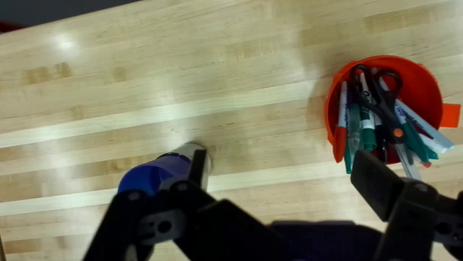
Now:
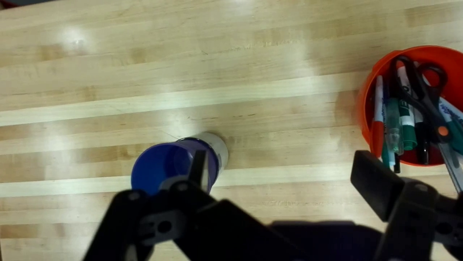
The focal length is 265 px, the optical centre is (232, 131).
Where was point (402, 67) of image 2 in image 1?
[362, 74]
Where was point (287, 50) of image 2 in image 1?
[258, 61]
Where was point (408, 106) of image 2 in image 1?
[368, 110]
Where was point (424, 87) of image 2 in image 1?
[380, 93]
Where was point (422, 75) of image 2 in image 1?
[380, 81]
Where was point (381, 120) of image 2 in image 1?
[343, 125]
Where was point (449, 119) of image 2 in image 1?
[404, 121]
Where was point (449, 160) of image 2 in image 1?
[404, 159]
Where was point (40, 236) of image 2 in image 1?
[43, 249]
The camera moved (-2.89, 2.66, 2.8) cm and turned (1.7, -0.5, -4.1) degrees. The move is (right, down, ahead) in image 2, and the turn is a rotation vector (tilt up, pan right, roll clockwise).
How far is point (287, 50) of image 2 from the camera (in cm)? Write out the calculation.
Same point in image 1: (258, 61)
Lens distortion: small
With the camera's turn undone = (258, 61) rotated by (-1.7, 0.5, 4.1) degrees = (265, 71)
Disparity in x = 265 - 287 = -22 px
Pixels from centre = 265 - 232 = 33 px
Depth = (focal length * move right - pixels from centre * move ahead) / disparity = (265 * (-2.89) - 33 * 2.8) / (-22) = (-765.85 - 92.4) / (-22) = -858.25 / (-22) = 39.0 cm
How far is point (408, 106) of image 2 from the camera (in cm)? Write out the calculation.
Same point in image 1: (368, 110)
Lens distortion: small
With the camera's turn undone = (368, 110) rotated by (-1.7, 0.5, 4.1) degrees = (372, 128)
Disparity in x = 372 - 408 = -36 px
Pixels from centre = 372 - 232 = 140 px
Depth = (focal length * move right - pixels from centre * move ahead) / disparity = (265 * (-2.89) - 140 * 2.8) / (-36) = (-765.85 - 392) / (-36) = -1157.85 / (-36) = 32.2 cm
